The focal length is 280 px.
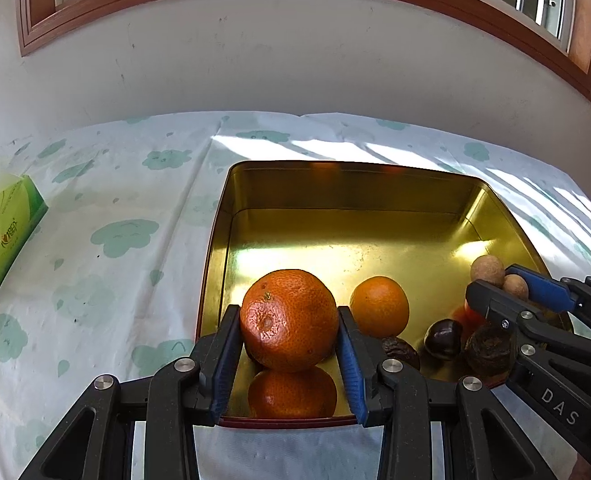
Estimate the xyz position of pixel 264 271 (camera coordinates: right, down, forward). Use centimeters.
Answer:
(-2.2, 2.2, 19.5)

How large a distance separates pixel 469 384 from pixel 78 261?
0.271 meters

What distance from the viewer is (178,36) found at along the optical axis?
0.388 meters

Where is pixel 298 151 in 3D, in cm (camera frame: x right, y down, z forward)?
(0.4, -10.5, 31.5)

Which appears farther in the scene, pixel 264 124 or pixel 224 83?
pixel 224 83

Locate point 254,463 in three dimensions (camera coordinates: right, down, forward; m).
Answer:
(-0.021, 0.116, 0.108)

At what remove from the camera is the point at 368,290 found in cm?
15.3

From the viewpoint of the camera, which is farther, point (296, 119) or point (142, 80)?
point (142, 80)

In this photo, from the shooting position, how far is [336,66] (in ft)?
1.459

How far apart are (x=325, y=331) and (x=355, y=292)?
2.57 inches

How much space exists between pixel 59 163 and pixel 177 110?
0.280m

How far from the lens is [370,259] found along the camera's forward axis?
208mm

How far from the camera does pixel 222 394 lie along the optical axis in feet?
0.241

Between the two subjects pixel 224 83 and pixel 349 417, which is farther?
pixel 224 83

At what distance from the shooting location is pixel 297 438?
0.120 m

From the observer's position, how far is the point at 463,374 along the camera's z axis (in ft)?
0.472

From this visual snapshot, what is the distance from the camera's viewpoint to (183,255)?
0.655 feet

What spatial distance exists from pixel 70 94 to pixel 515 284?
0.828 meters

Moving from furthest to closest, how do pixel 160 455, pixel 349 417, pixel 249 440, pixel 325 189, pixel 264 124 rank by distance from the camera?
pixel 264 124 → pixel 325 189 → pixel 249 440 → pixel 349 417 → pixel 160 455

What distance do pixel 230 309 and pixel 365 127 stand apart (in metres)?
0.347

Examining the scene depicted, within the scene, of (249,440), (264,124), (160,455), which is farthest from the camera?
(264,124)

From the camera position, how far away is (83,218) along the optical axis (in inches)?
8.67

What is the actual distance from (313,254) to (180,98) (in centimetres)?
47.9
